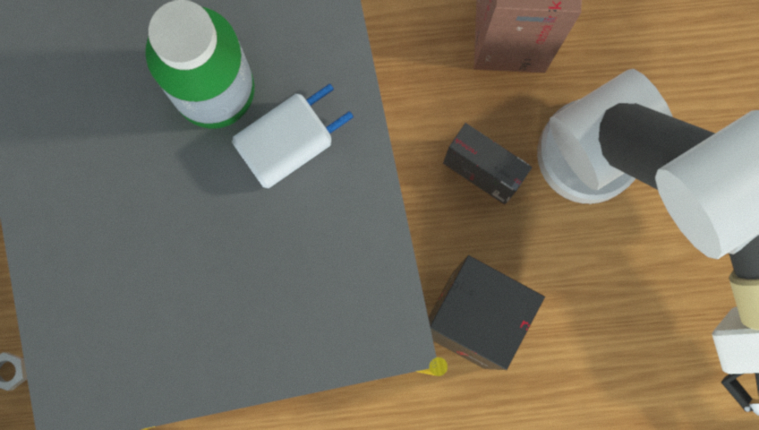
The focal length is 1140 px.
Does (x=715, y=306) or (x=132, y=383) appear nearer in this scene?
(x=132, y=383)

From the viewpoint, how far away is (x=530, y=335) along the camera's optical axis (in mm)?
1126

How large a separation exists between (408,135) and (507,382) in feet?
0.868

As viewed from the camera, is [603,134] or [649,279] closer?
[603,134]

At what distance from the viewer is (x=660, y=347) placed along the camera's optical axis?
1.125 meters

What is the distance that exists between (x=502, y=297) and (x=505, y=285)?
0.035ft

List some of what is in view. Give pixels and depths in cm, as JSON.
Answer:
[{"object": "plug", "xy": [285, 138], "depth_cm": 61.4}]

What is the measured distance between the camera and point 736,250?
0.930 metres

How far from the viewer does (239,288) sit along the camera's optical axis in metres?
0.627

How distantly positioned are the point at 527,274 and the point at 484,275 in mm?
203

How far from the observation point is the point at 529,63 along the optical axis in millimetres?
1125

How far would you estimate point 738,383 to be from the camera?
40.21 inches

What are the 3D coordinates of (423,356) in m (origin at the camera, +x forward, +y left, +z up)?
(0.623, -0.024, -0.077)

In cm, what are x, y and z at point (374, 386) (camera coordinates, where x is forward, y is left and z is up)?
(111.8, 0.5, -16.8)

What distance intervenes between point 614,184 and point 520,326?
0.242 metres

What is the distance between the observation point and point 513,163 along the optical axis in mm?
1056

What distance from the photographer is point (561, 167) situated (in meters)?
1.112
